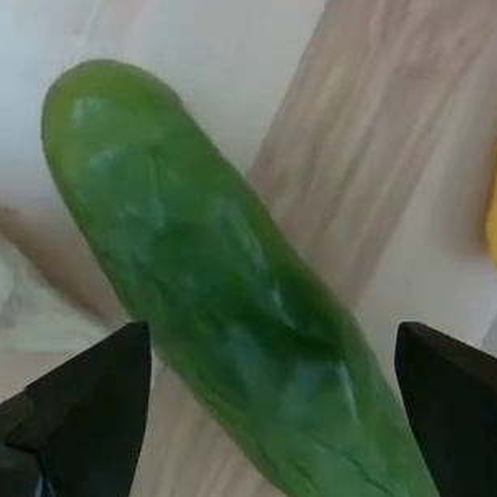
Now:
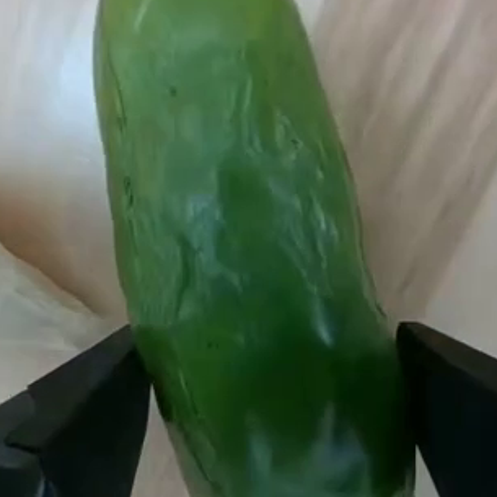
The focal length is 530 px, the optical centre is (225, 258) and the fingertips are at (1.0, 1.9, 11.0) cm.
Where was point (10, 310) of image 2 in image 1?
[49, 323]
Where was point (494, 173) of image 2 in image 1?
[396, 224]
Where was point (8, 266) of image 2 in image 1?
[46, 290]
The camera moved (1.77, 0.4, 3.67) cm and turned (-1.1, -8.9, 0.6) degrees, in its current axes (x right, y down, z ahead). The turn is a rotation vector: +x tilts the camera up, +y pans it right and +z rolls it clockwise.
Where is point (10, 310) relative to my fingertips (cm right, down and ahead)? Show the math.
Same point in image 1: (49, 323)
Lens distortion: small
Without the rotation = (49, 323) rotated by (1.1, 8.9, -0.6) degrees = (137, 312)
Parallax in x = 137 − 10 = 127 px
Pixels from centre = 137 − 225 = -88 px
Depth = (focal length × move right − pixels from centre × move ahead) / parallax = (530 × 1.77 − (-88) × 3.67) / 127 = (938.1 − (-322.96)) / 127 = 1261.06 / 127 = 9.9 cm
Right of the camera = (x − centre x) × depth / focal length = (10 − 225) × 9.9 / 530 = -4.0 cm
Down from the camera = (y − centre y) × depth / focal length = (310 − 258) × 9.9 / 530 = 1.0 cm
Offset = (right, down, depth) − fingertips = (-4.0, 1.0, 9.9) − (1.0, 1.9, 11.0) = (-5.0, -0.9, -1.1) cm
If I closed now, would that point be between the fingertips? no
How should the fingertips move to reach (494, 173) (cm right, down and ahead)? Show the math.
Same point in image 1: (396, 224)
Lens distortion: small
Without the rotation = (396, 224) rotated by (1.1, 8.9, -0.6) degrees = (492, 209)
Parallax in y = 209 − 173 = 36 px
Pixels from centre = 209 − 258 = -49 px
Depth = (focal length × move down − pixels from centre × move ahead) / parallax = (530 × 0.4 − (-49) × 3.67) / 36 = (212 − (-179.83)) / 36 = 391.83 / 36 = 10.9 cm
Right of the camera = (x − centre x) × depth / focal length = (494 − 225) × 10.9 / 530 = 5.5 cm
Down from the camera = (y − centre y) × depth / focal length = (173 − 258) × 10.9 / 530 = -1.7 cm
Offset = (right, down, depth) − fingertips = (5.5, -1.7, 10.9) − (1.0, 1.9, 11.0) = (4.5, -3.6, -0.1) cm
If I closed now, would that point be between the fingertips? no
